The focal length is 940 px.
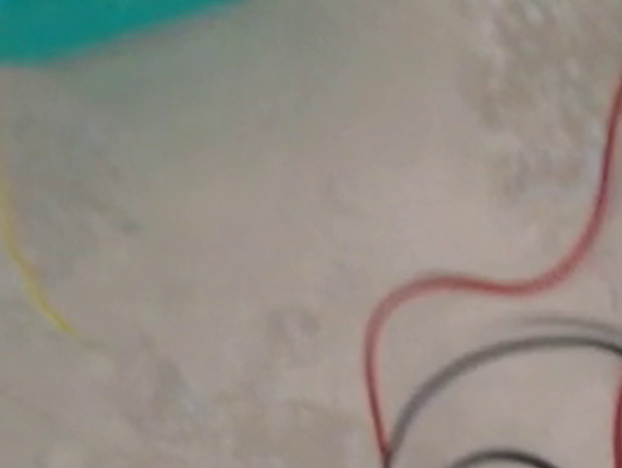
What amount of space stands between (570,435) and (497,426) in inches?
1.17

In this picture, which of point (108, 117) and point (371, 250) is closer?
point (371, 250)

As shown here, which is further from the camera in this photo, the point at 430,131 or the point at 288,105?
the point at 288,105

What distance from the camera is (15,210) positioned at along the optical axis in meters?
0.58

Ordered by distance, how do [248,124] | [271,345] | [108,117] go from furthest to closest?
[108,117] → [248,124] → [271,345]

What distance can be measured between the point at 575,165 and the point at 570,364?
71 mm

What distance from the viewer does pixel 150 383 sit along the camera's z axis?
0.46 meters

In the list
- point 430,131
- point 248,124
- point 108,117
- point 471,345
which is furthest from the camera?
point 108,117

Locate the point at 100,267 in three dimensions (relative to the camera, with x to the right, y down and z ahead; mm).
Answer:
(-107, 19, 511)

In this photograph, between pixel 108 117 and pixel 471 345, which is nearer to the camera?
pixel 471 345

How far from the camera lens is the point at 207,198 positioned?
46.1 centimetres

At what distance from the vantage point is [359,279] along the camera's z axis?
1.260 feet

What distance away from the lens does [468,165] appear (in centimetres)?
35.7

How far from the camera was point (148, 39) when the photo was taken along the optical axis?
0.52 meters

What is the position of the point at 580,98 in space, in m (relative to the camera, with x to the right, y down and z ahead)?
(0.095, -0.048, 0.328)

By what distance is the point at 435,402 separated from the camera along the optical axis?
346 millimetres

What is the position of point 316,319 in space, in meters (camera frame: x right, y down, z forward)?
(0.003, 0.036, 0.397)

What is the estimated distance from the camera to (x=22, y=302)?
0.56 metres

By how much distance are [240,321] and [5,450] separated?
0.642 feet

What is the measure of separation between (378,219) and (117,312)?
0.563 feet

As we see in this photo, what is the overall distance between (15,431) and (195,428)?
15.0 centimetres

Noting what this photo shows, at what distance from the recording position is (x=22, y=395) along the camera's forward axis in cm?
53.9

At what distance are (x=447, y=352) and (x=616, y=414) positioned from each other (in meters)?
0.07
